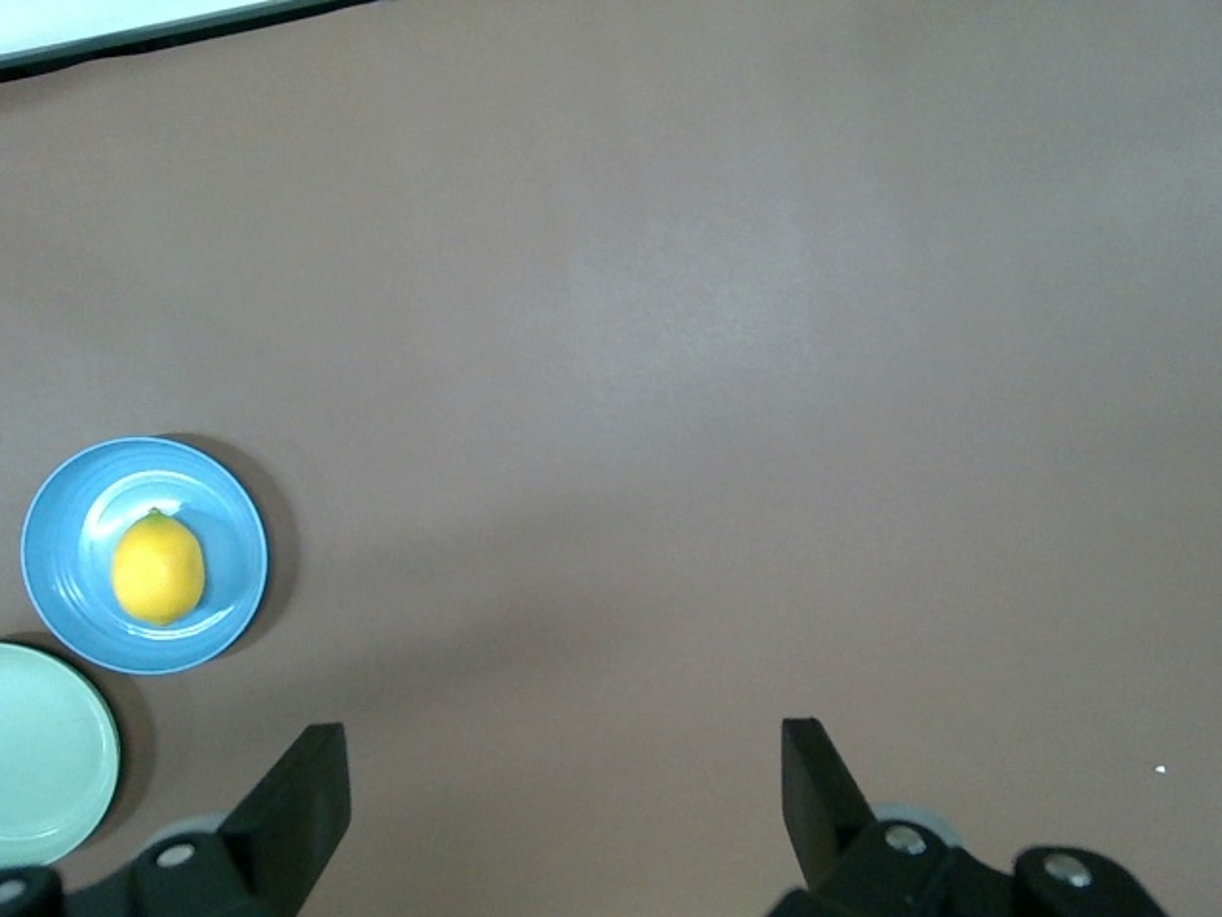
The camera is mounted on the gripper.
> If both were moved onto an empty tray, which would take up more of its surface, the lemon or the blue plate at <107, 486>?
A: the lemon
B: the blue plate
B
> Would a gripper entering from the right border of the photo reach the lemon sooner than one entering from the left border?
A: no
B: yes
A
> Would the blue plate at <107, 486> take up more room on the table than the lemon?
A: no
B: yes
B
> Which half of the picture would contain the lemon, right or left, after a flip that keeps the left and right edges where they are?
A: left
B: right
A
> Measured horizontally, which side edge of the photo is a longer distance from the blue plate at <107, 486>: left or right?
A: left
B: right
B
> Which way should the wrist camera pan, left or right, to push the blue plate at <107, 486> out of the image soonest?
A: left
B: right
B
